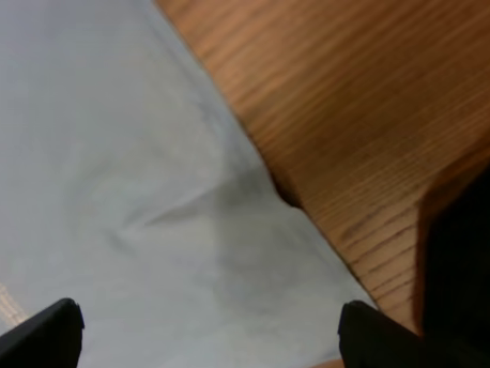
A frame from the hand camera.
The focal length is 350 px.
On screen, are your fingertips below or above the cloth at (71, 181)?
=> Below.
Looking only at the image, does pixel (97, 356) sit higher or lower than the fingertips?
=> Lower.
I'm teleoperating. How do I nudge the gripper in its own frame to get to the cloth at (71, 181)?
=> Left by 9.9 centimetres; down by 2.4 centimetres; forward by 15.2 centimetres.
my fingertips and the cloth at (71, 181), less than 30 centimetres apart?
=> Yes.
